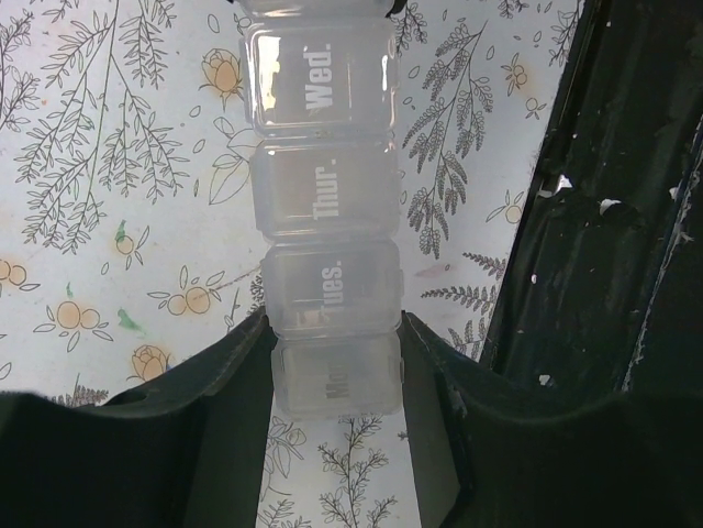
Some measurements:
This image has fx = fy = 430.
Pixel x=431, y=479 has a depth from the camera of 9.5 centimeters.
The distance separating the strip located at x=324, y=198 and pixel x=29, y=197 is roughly 15.7 centimeters.
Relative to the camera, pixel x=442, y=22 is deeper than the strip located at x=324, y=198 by 7.6 centimeters.
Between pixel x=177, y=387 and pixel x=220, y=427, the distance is 1.1 centimeters.
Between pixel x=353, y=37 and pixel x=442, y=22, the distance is 10.8 centimeters.
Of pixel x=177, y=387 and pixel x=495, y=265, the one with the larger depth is pixel x=495, y=265.
